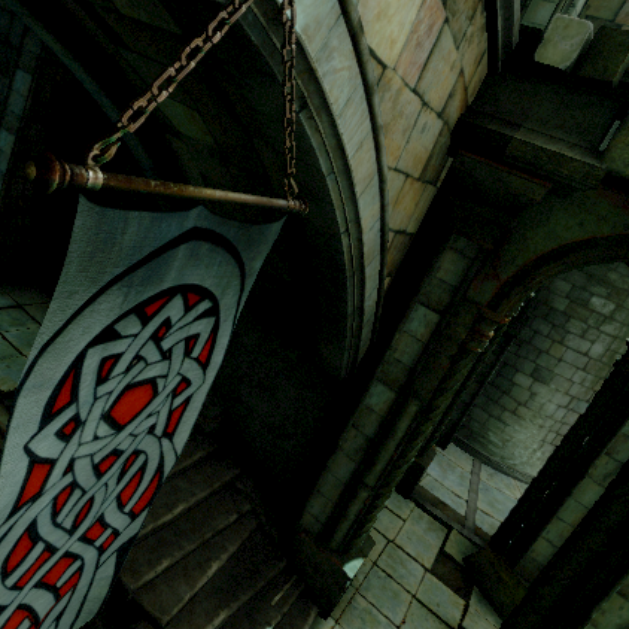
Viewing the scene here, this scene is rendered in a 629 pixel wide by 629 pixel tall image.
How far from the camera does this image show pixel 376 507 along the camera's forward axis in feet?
22.8

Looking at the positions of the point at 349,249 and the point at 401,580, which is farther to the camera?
the point at 401,580

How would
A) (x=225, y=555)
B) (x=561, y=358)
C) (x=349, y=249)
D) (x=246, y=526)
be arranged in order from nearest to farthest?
(x=349, y=249) → (x=225, y=555) → (x=246, y=526) → (x=561, y=358)

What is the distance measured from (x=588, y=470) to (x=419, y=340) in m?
5.26

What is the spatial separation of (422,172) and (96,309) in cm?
438

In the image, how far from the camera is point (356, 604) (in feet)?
25.7

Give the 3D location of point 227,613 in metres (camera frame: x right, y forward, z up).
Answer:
(-1.15, 6.21, -3.87)

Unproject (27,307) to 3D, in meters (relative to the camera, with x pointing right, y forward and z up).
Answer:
(-5.82, 9.26, 0.14)

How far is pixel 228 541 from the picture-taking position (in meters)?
6.99

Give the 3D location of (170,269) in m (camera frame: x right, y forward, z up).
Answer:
(-0.72, 2.31, 0.23)

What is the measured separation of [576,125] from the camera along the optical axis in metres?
5.24

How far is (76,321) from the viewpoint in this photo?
198 centimetres

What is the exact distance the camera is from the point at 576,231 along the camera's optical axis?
17.6 ft

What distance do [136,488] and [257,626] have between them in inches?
159

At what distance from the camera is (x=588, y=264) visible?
549 cm

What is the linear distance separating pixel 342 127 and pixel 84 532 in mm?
3366

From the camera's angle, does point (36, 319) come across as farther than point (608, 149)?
Yes

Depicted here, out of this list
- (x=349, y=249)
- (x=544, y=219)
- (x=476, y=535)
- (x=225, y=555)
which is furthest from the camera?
(x=476, y=535)

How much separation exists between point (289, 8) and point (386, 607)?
8607 mm

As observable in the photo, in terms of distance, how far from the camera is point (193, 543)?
21.4ft

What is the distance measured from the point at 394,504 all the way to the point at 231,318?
8.57 m

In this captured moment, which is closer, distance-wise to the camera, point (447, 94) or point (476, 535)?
point (447, 94)

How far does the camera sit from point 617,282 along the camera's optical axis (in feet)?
41.2
